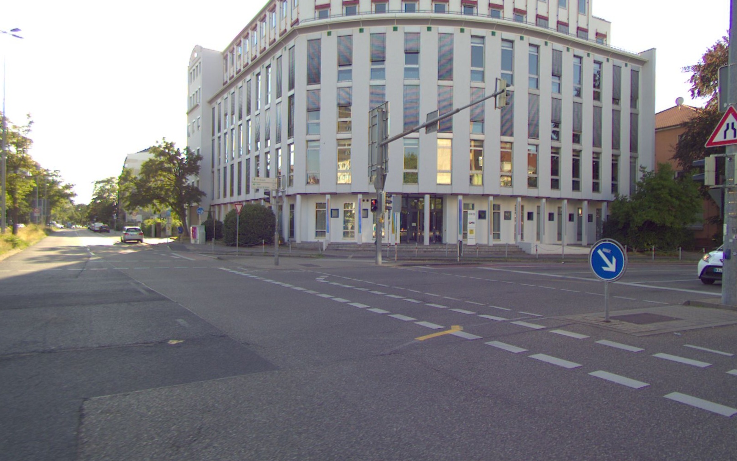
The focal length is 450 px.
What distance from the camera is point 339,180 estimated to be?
108ft

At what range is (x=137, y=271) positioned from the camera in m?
13.9

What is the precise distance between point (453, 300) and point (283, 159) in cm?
2818

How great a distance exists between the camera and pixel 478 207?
3463 centimetres

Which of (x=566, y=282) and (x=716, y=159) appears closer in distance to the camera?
(x=566, y=282)

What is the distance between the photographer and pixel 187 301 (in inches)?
331

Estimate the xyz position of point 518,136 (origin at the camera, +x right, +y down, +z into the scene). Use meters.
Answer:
(11.12, -6.74, 33.92)

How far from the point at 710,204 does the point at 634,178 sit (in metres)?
5.96

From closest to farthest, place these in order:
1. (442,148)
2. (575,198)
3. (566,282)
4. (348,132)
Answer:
(566,282) < (348,132) < (442,148) < (575,198)

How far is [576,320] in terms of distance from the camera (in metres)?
7.44

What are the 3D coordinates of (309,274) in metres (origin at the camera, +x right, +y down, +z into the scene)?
(-1.80, 1.30, 13.77)

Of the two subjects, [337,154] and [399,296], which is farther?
[337,154]

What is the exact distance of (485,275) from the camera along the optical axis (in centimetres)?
1466

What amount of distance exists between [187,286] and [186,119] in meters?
53.3

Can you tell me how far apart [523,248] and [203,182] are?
122ft

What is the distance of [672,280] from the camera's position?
14.4m

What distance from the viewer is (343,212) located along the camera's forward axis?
34422 millimetres

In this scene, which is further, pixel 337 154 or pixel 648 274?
pixel 337 154

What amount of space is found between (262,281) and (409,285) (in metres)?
3.80

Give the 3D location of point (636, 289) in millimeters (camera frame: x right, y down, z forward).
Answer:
(6854, 1454, 11839)

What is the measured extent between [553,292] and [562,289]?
91 centimetres

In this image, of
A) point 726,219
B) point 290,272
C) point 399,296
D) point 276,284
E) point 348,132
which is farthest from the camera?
point 726,219

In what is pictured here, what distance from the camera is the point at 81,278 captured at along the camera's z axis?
11584 millimetres
